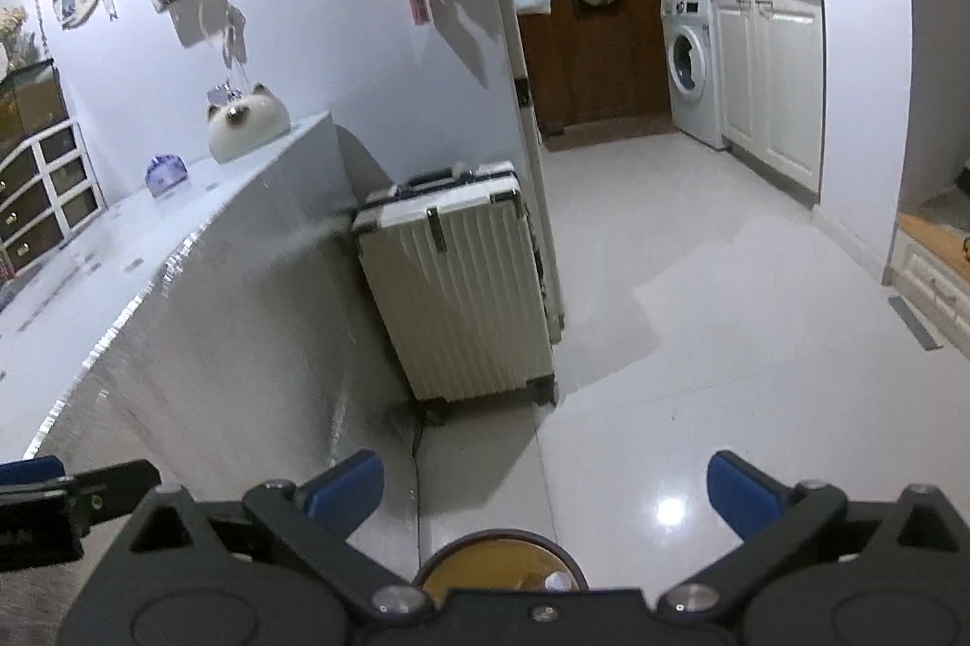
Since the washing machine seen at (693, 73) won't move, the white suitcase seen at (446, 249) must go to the right in the image to meet it.
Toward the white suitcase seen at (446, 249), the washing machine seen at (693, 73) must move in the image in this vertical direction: down.
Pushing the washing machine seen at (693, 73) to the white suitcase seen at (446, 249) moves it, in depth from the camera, closer
